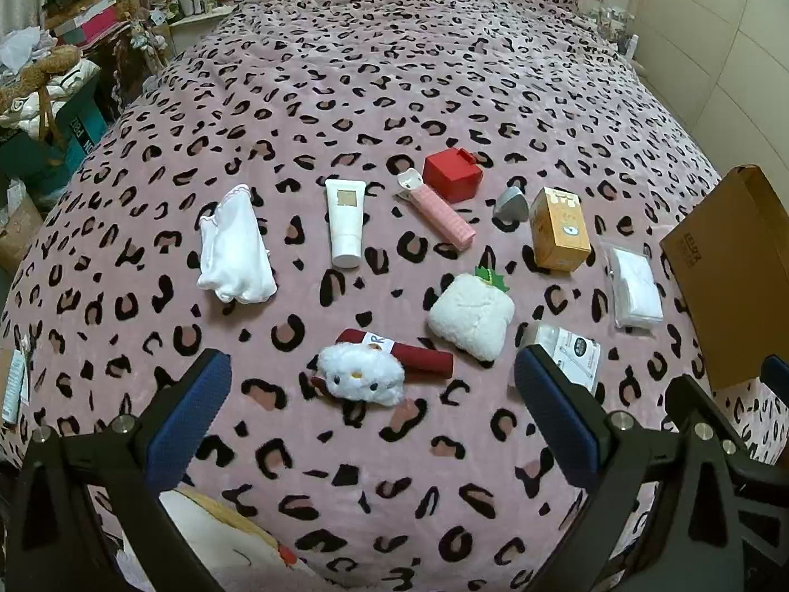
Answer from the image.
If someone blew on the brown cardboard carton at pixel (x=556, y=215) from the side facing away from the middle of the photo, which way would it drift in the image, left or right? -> left
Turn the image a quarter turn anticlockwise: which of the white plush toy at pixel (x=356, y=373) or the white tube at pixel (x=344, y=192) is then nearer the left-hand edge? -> the white tube
